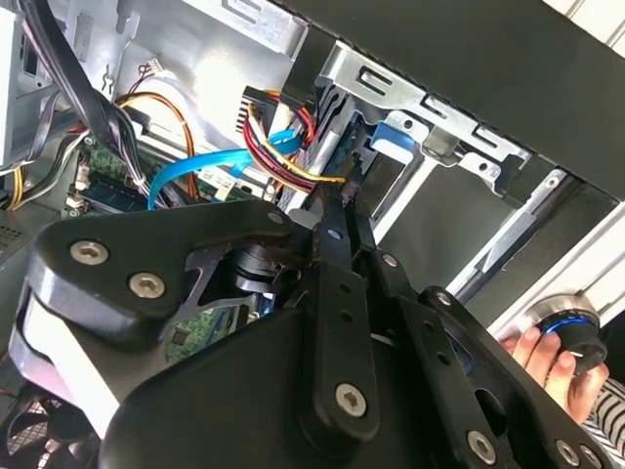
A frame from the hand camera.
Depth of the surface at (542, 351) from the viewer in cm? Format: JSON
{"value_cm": 37}
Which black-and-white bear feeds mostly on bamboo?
The giant panda feeds mostly on bamboo.
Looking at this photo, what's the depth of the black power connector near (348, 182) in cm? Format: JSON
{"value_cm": 16}
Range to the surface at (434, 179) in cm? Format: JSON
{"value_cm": 28}
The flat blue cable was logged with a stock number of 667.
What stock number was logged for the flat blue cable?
The flat blue cable's stock number is 667.
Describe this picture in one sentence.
A black mechanical gripper reaches into an open computer case with colourful cables and green circuit boards, while a hand holds a round black object at the right.
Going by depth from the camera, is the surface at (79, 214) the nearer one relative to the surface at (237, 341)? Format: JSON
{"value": false}
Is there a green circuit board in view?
Yes, there is a green circuit board in view.
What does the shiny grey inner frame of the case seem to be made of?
Sheet metal
